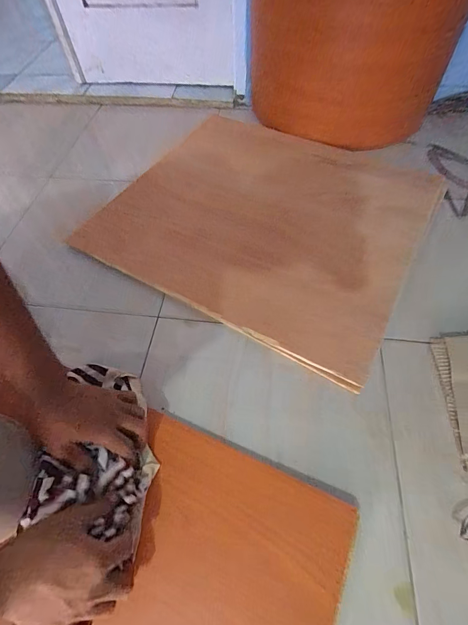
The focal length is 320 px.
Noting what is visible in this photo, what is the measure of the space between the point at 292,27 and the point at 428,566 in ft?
3.054

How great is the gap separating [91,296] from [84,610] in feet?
1.598

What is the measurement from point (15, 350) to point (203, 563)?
0.346 metres

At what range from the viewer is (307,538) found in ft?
1.311

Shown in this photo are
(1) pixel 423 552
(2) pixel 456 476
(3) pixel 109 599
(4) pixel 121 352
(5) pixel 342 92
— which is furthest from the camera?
(5) pixel 342 92

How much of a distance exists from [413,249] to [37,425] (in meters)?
0.700

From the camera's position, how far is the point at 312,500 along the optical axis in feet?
1.373

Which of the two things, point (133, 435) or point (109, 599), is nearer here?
point (109, 599)

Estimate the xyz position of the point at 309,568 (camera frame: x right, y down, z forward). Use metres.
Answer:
(0.090, 0.306, 0.384)

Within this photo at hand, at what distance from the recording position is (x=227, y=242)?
0.676 meters

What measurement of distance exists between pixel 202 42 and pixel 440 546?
117.2 cm

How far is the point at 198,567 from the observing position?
0.395 meters

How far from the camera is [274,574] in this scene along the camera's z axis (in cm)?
38.7

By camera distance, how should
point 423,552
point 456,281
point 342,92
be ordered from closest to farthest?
1. point 423,552
2. point 456,281
3. point 342,92

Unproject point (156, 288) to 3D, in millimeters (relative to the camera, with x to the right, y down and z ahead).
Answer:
(-148, -46, 610)

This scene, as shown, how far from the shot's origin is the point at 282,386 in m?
0.520

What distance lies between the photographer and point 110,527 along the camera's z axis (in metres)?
0.362

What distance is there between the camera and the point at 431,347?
1.743ft

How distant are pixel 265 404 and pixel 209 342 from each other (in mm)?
144

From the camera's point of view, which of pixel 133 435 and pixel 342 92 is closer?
pixel 133 435

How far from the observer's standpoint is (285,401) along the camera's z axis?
0.510 metres

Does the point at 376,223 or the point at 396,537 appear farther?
the point at 376,223

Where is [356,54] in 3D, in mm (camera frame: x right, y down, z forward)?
(257, -542, 675)
